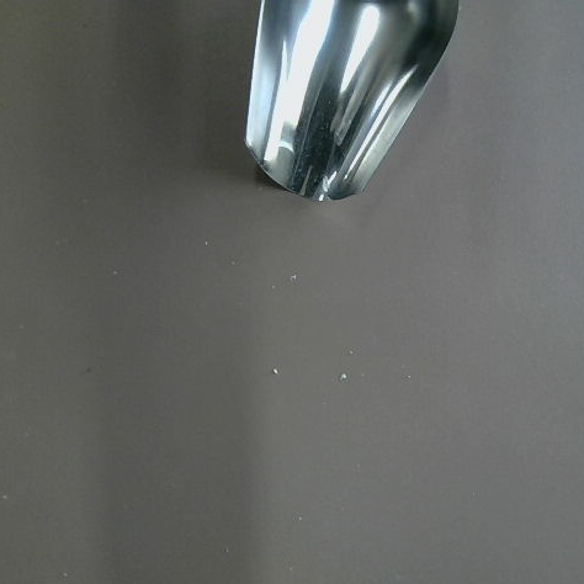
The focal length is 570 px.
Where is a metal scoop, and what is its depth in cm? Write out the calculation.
Location: (344, 93)
Edges: (249, 87), (418, 103)
Apparent size = √((418 - 249)² + (103 - 87)²) = 170 px
Real size ≈ 8.7 cm
Depth = focal length · real size / apparent size = 570 · 8.7 / 170 = 29.2 cm
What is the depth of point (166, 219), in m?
0.322
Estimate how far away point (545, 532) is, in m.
0.337
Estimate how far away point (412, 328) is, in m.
0.329
